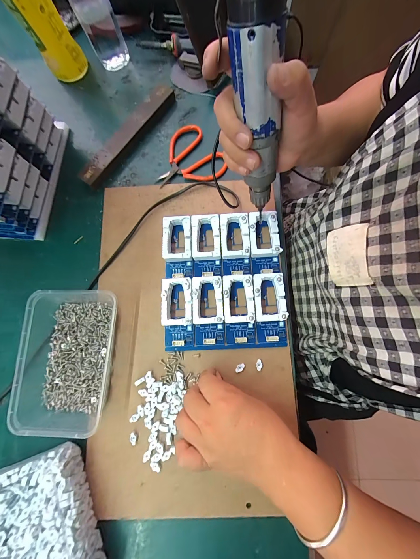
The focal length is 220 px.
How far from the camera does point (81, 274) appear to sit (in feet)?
1.10

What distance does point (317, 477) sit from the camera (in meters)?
0.18

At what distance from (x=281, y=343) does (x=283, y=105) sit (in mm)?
255

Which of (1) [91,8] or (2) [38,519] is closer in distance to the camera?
(2) [38,519]

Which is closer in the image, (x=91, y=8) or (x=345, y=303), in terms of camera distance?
(x=345, y=303)

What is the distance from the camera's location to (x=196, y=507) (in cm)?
26.3

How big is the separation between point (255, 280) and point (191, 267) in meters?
0.09

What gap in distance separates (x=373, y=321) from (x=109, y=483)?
34.9cm

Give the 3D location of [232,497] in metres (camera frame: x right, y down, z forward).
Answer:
(0.030, 0.257, 0.260)

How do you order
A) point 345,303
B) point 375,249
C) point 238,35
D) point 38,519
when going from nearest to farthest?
point 238,35 < point 375,249 < point 345,303 < point 38,519

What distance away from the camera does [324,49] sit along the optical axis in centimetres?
55.8

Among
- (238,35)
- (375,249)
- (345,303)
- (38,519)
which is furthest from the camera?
(38,519)

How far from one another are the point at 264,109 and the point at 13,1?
39.1cm

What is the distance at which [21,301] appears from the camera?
0.33 metres

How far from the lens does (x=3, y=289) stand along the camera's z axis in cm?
33.4

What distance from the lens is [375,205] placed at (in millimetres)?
187

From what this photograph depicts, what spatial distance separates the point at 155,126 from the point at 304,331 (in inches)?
15.76

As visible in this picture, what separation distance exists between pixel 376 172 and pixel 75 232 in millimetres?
390

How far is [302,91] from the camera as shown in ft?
0.54

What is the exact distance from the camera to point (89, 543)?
25.1 centimetres

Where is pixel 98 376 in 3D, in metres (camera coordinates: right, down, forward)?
(-0.141, 0.126, 0.298)

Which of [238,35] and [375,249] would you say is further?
[375,249]

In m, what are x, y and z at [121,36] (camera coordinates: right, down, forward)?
(-0.139, -0.392, 0.363)
